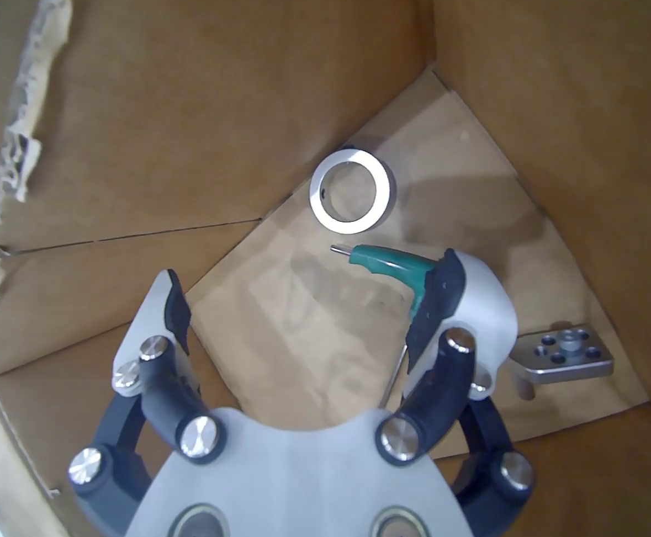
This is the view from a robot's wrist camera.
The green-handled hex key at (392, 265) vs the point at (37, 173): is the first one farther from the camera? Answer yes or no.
yes
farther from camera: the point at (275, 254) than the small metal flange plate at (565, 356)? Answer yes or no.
yes
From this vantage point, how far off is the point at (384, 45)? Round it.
0.10m
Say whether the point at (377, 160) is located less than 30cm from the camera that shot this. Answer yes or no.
yes
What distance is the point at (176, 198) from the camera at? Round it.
0.11m
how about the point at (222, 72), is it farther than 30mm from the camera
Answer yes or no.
yes
